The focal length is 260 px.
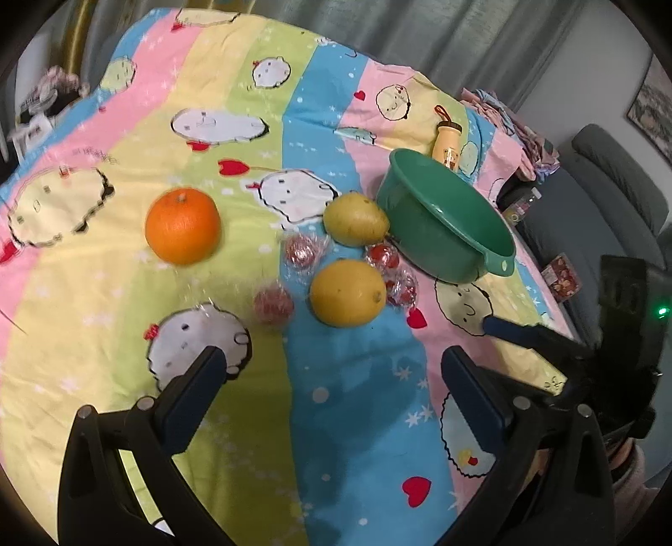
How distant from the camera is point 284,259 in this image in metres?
0.224

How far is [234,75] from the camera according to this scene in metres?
0.362

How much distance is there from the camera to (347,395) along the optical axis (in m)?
0.164

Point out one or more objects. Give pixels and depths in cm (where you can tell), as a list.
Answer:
- yellow citrus fruit (347, 293): 17.4 cm
- yellow-green pear (355, 218): 23.6 cm
- grey sofa (609, 197)
- empty green bowl (452, 222)
- small yellow bottle (447, 143): 51.6 cm

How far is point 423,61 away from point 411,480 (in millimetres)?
1242

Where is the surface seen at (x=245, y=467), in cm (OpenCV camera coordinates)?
(-5.3, 11.2, 11.2)

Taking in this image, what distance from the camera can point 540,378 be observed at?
0.263 meters

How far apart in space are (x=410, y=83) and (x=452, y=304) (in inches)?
20.12

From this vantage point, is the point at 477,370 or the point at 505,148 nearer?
the point at 477,370

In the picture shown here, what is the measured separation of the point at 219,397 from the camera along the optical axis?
128 millimetres

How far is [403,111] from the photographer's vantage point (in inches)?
19.58

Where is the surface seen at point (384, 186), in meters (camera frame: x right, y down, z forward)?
(0.054, -0.101, 0.280)

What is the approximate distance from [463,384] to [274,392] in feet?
0.358

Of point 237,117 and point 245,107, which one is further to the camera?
point 245,107

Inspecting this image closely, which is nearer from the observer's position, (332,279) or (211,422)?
(211,422)

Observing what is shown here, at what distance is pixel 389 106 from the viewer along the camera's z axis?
1.555 ft

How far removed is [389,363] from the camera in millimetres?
193

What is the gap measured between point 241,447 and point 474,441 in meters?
0.193
